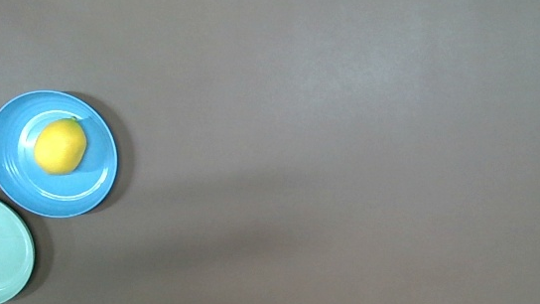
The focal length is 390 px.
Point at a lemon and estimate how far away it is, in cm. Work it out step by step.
Pixel: (62, 142)
Edges: (40, 167), (80, 127)
Apparent size = sqrt((80 - 40)^2 + (167 - 127)^2) = 57 px
True size ≈ 8.0 cm
Distance = focal length * true size / apparent size = 390 * 8.0 / 57 = 54.7 cm
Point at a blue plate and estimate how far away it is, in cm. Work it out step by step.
Pixel: (70, 194)
Edges: (52, 91), (52, 217)
Apparent size = 217 - 91 = 126 px
True size ≈ 19.7 cm
Distance = focal length * true size / apparent size = 390 * 19.7 / 126 = 61.0 cm
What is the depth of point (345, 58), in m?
0.595
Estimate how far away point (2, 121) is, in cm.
58.4
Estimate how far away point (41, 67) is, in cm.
58.9
